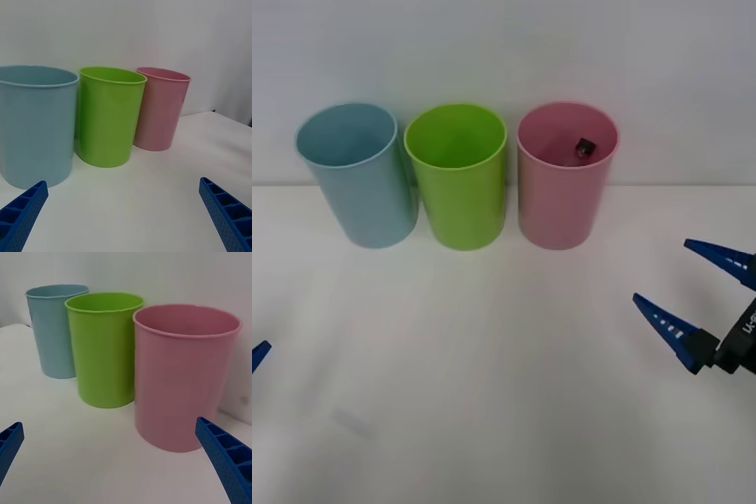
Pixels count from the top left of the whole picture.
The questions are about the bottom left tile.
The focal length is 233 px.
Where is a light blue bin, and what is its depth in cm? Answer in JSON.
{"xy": [55, 332], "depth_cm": 55.6}
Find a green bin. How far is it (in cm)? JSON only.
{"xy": [103, 350], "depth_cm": 44.2}
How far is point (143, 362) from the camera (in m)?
0.367
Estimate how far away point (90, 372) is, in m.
0.478
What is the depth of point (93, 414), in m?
0.493
